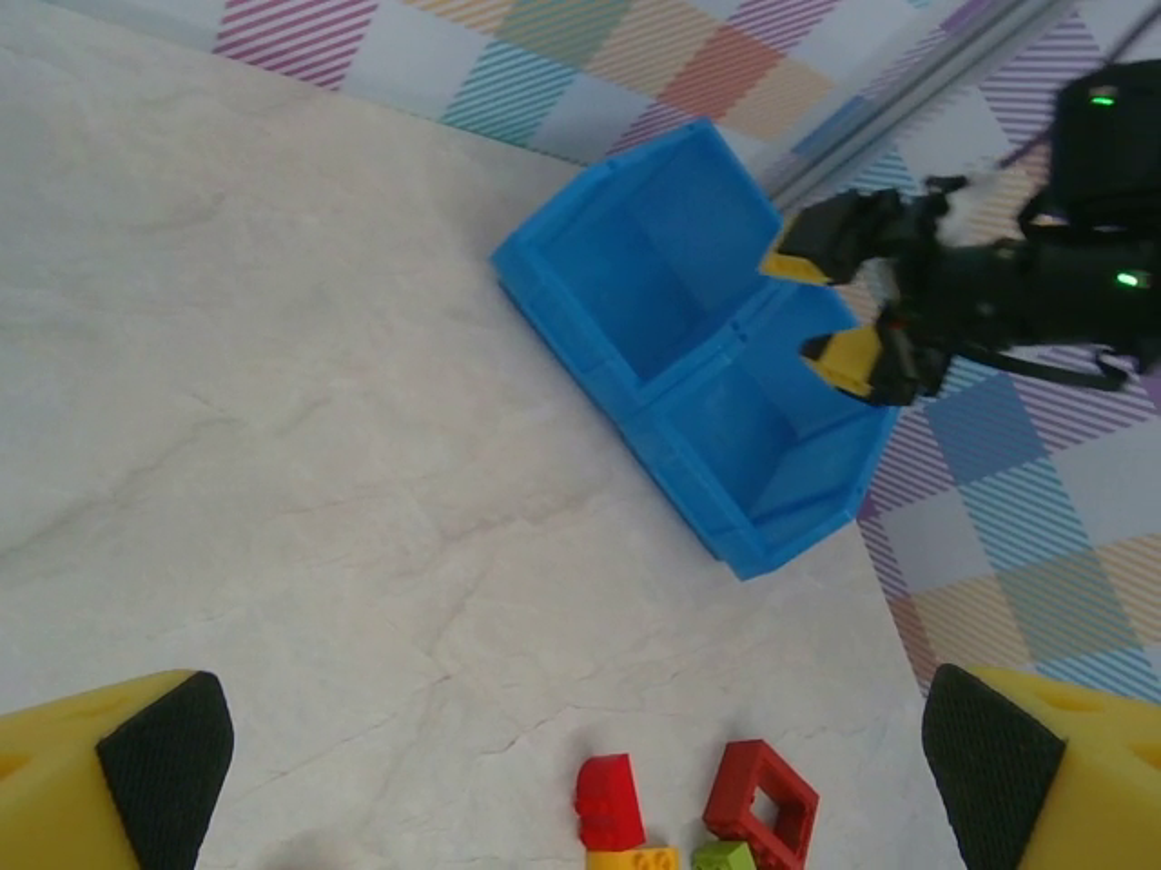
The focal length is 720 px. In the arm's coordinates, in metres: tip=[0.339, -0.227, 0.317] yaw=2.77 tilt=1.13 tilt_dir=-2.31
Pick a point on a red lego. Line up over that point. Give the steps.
Red lego: pixel (751, 765)
Going straight down, the gripper lands at: (147, 821)
Gap right in the image ≈ 0.342 m
Gap up in the image ≈ 0.042 m
Image right, in the arm's axes = (cos(yaw), sin(yaw)) = (cos(2.77), sin(2.77)) = (-0.932, 0.363)
Image up, in the arm's axes = (-sin(yaw), cos(yaw)) = (-0.363, -0.932)
Move = gap right × image right + gap up × image up = 0.342 × (-0.932, 0.363) + 0.042 × (-0.363, -0.932) = (-0.334, 0.085) m
Target = tip + move = (0.339, -0.227) + (-0.334, 0.085) = (0.005, -0.142) m
Length of the move = √((-0.334)² + 0.085²) = 0.345 m
Already lined up (within 0.02 m)? 0.345 ≥ 0.02, so no
